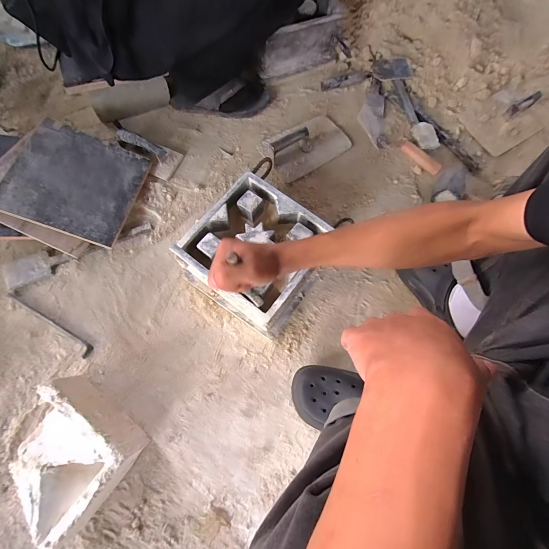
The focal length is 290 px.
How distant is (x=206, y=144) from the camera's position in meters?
0.771

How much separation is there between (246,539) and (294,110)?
3.223 feet

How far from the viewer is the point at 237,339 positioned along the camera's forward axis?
61.7 centimetres

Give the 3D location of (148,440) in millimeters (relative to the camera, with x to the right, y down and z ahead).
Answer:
(-240, 316, 542)

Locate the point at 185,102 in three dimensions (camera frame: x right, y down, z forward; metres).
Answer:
(-0.251, -0.483, 0.800)

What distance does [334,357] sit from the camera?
0.610 m

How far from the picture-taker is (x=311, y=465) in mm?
297

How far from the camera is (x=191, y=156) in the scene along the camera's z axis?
757 millimetres

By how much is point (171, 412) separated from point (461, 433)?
21.96 inches

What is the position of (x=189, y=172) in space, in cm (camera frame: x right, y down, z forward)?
(-22.1, -26.6, 74.1)

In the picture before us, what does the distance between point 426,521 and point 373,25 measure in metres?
1.196

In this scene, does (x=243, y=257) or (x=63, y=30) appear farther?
(x=63, y=30)

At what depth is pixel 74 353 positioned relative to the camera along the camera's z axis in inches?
23.51

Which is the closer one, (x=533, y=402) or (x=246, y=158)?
(x=533, y=402)

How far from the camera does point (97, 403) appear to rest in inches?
20.99

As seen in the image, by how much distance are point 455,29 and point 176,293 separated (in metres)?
1.131

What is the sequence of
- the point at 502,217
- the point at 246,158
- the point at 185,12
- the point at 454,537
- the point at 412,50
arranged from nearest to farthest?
the point at 454,537, the point at 502,217, the point at 185,12, the point at 246,158, the point at 412,50

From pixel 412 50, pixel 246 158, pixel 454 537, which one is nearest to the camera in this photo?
pixel 454 537

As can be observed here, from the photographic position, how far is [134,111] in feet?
2.542

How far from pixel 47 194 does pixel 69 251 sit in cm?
13.2

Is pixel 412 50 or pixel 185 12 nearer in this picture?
pixel 185 12

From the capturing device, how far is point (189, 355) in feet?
1.968

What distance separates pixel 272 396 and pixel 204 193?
502 millimetres
